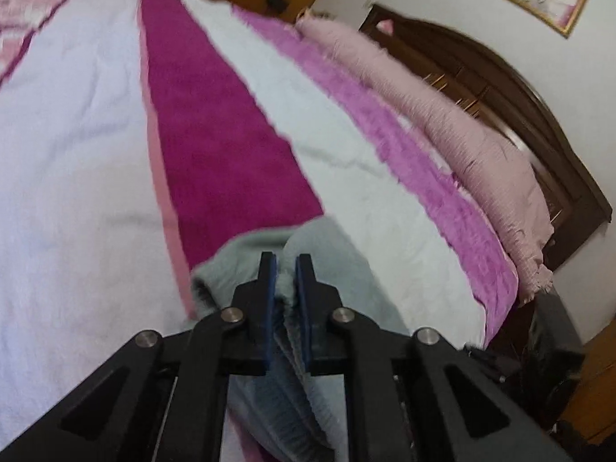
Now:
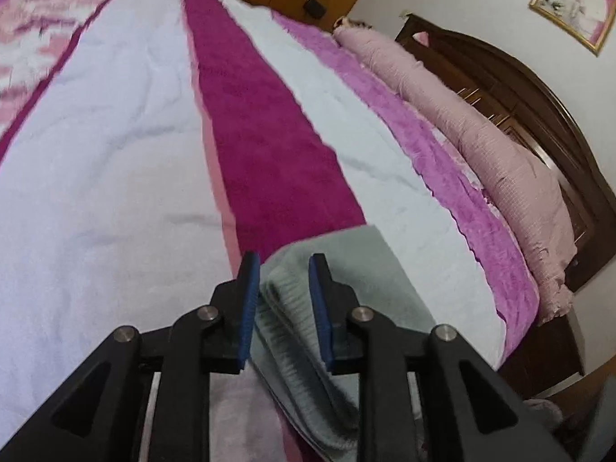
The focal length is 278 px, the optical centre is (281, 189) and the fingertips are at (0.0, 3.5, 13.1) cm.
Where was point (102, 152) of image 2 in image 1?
[46, 155]
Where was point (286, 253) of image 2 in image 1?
[232, 248]
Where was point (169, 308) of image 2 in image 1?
[110, 314]
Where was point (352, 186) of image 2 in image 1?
[308, 176]
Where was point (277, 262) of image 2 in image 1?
[218, 260]
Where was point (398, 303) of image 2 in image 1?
[369, 298]
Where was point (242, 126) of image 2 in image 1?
[190, 120]
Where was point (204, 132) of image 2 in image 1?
[149, 128]
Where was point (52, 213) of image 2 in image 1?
out of view
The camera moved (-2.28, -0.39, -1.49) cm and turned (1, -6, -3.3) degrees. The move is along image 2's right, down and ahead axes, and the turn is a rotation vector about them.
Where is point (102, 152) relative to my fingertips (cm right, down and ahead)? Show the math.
Match in image 1: (46, 155)
Lens distortion: too large to triangulate
Estimated depth ≈ 21.2 cm
Right of the camera ≈ -16.3 cm
Down from the camera ≈ -3.4 cm
Offset = (right, down, depth) − fingertips = (-16.3, -3.4, 21.2) − (0.0, 3.5, 13.1) = (-16.3, -6.9, 8.1) cm
If I closed now, would that point be between the fingertips? no
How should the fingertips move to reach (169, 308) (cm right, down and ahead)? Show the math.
Match in image 1: (110, 314)
Lens distortion: too large to triangulate
Estimated depth ≈ 16.1 cm
Right of the camera ≈ -7.4 cm
Down from the camera ≈ 7.9 cm
Offset = (right, down, depth) − fingertips = (-7.4, 7.9, 16.1) − (0.0, 3.5, 13.1) = (-7.4, 4.4, 3.0) cm
If I closed now, would that point be between the fingertips? no
